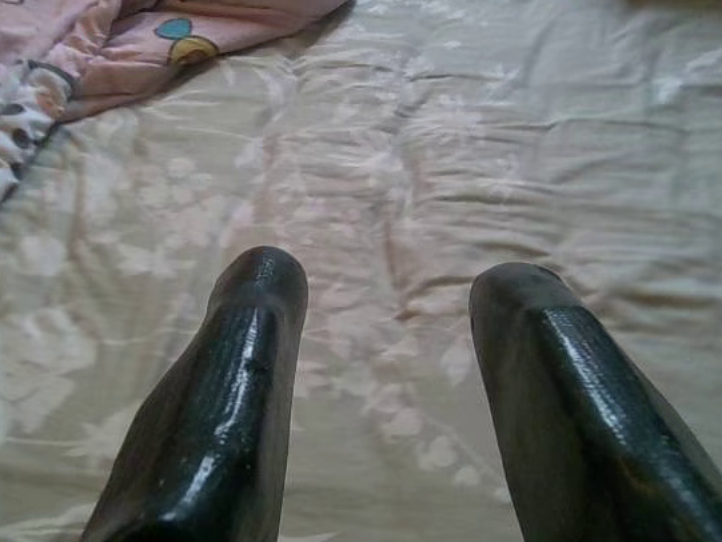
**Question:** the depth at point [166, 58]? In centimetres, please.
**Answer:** Point [166, 58] sits about 59.9 cm away.

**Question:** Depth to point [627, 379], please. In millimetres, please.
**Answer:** 64 mm from the camera.

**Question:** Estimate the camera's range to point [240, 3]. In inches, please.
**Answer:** About 25.5 in from the camera.

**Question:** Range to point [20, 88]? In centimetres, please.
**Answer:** I'd estimate 52.0 cm.

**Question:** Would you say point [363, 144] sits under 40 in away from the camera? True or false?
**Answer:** true

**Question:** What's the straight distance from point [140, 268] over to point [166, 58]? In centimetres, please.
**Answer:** 29.6 cm

